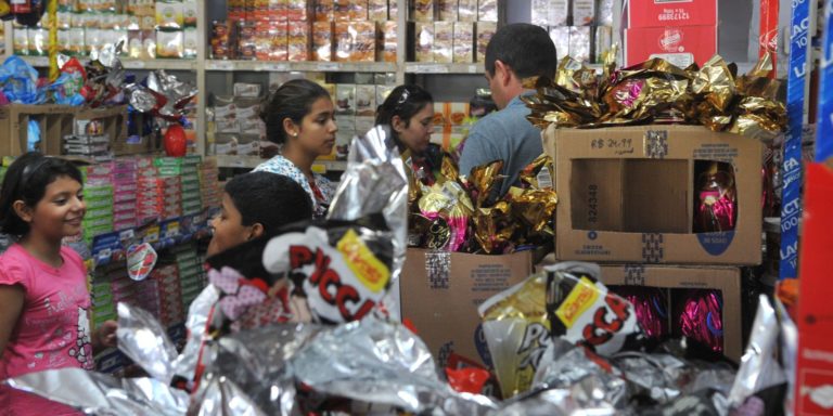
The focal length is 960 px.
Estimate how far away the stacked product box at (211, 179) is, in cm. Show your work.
Edge pixels: (206, 156), (213, 207)
Real size ≈ 26.1 cm
Apparent size = √((213 − 206)² + (207 − 156)²) = 51 px
Depth = focal length × real size / apparent size = 960 × 26.1 / 51 = 491.3 cm
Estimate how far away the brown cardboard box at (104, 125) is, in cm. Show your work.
Edge pixels: (72, 129), (127, 129)
Real size ≈ 24.4 cm
Apparent size = 127 − 72 = 55 px
Depth = focal length × real size / apparent size = 960 × 24.4 / 55 = 425.9 cm
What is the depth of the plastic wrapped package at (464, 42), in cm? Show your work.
Edge pixels: (463, 21), (463, 63)
Real size ≈ 21.5 cm
Apparent size = 63 − 21 = 42 px
Depth = focal length × real size / apparent size = 960 × 21.5 / 42 = 491.4 cm
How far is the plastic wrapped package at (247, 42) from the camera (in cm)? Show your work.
Edge pixels: (246, 21), (246, 59)
Real size ≈ 21.6 cm
Apparent size = 59 − 21 = 38 px
Depth = focal length × real size / apparent size = 960 × 21.6 / 38 = 545.7 cm
